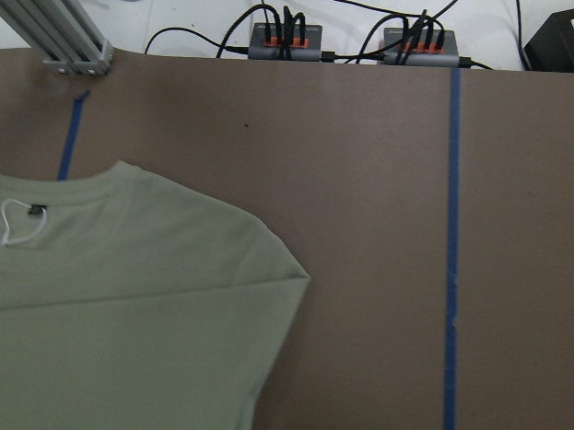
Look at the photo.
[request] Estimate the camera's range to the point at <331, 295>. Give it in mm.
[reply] 403 millimeters
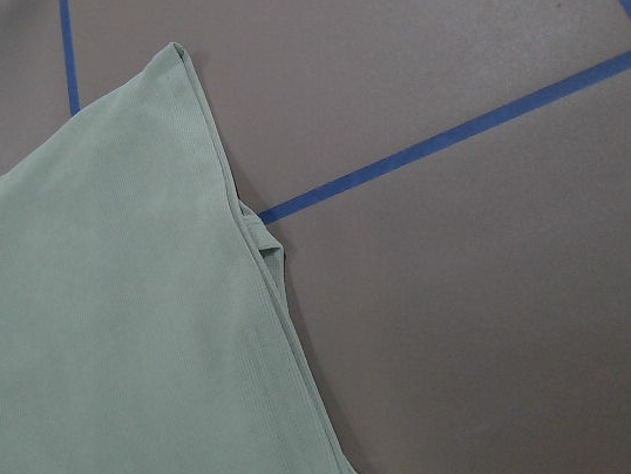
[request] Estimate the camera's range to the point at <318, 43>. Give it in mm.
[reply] 381 millimeters
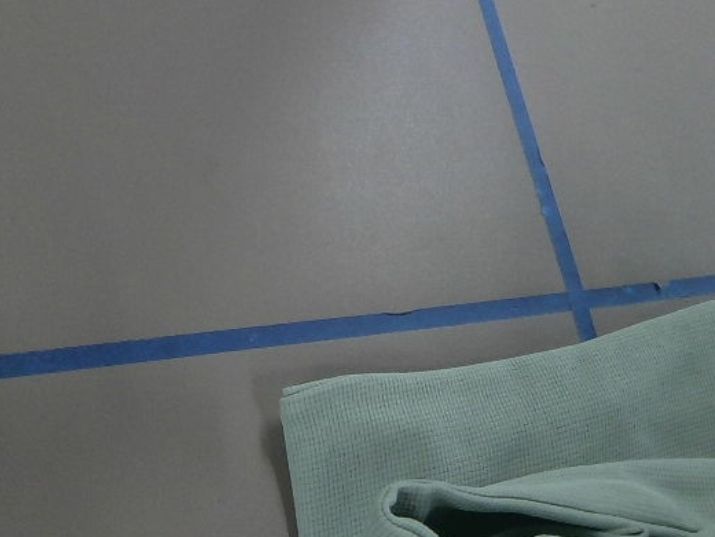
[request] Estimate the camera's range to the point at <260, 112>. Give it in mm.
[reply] 323 millimeters
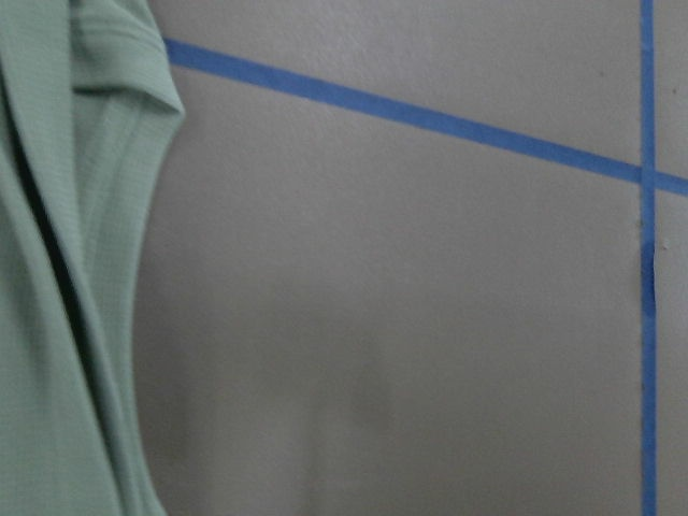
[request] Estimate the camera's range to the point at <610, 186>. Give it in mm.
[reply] 265 millimeters
